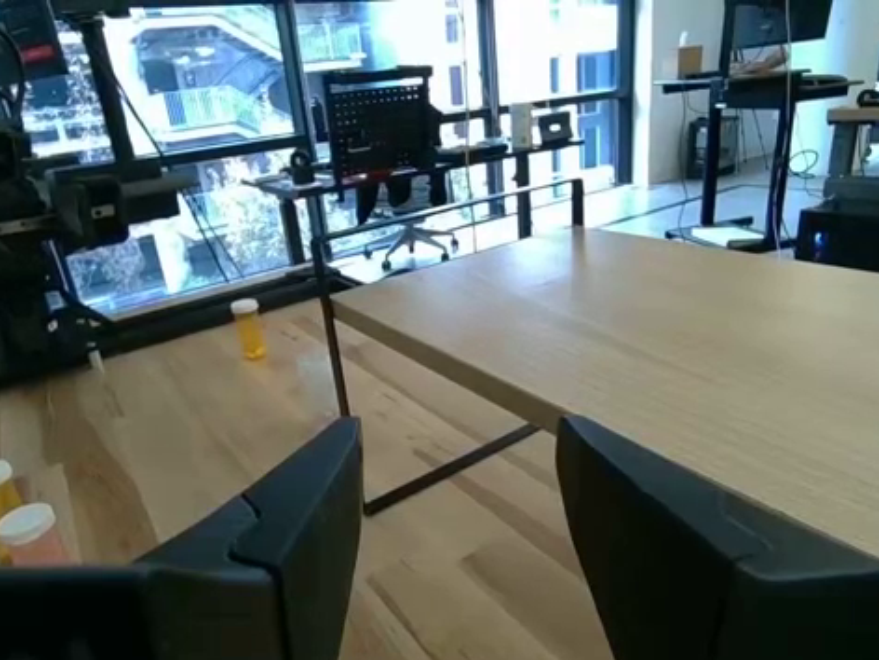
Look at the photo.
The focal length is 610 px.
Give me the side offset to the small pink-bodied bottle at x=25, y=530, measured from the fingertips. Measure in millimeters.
208 mm to the left
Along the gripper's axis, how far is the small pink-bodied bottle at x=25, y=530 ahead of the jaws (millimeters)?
around 153 mm
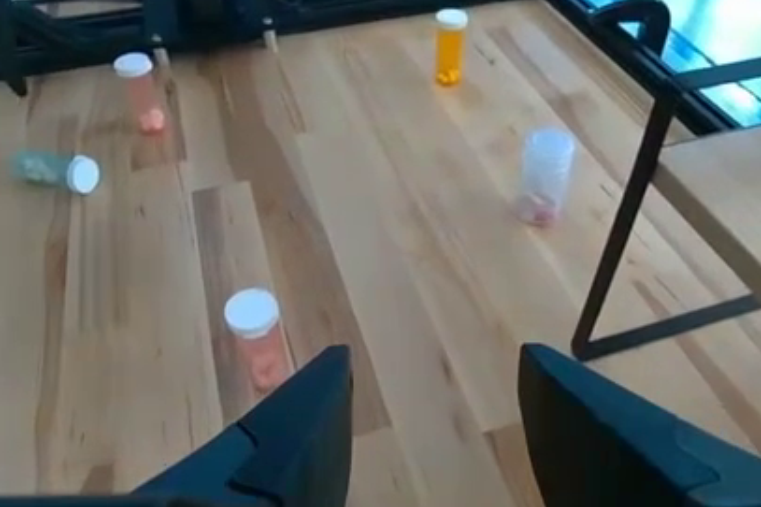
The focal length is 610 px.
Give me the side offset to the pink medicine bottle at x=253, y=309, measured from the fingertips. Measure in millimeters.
78 mm to the left
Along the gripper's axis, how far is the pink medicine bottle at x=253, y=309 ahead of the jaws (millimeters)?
around 177 mm
